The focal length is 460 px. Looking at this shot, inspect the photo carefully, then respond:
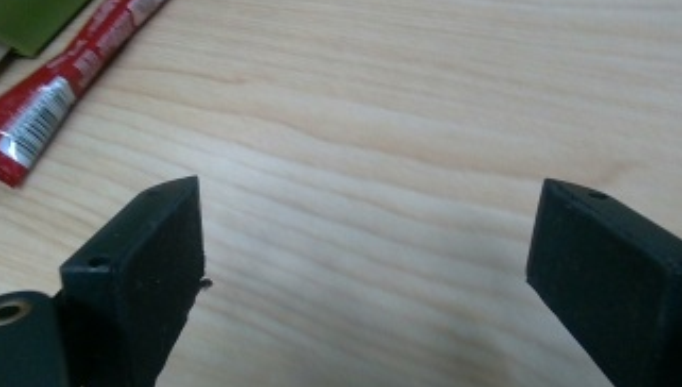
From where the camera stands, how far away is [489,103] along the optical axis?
164 millimetres

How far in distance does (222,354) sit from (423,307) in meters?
0.055

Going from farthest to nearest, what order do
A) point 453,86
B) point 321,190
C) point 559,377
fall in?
point 453,86, point 321,190, point 559,377

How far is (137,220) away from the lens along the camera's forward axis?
7.6 cm

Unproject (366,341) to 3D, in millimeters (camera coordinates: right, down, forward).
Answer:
(6, 38, 121)

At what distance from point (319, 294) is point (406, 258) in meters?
0.027

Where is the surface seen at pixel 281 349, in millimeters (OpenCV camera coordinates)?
(-16, 41, 121)

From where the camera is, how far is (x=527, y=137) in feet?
0.509

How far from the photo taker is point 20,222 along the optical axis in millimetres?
145

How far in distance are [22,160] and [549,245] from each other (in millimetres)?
163

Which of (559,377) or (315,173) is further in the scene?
(315,173)

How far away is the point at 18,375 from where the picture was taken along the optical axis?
5.0cm

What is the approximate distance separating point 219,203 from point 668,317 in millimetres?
117

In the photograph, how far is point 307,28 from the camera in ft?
0.630

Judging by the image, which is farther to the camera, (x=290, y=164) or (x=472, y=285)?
(x=290, y=164)

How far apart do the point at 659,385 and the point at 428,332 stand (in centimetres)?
5.8

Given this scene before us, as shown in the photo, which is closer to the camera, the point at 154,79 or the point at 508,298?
the point at 508,298

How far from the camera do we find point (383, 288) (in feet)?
0.422

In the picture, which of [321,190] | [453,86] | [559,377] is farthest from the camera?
[453,86]

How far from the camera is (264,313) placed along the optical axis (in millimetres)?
126

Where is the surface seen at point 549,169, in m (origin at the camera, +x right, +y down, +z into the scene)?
(0.065, -0.008, 0.148)

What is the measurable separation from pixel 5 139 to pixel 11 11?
62 mm

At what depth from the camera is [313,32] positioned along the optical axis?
0.626 ft
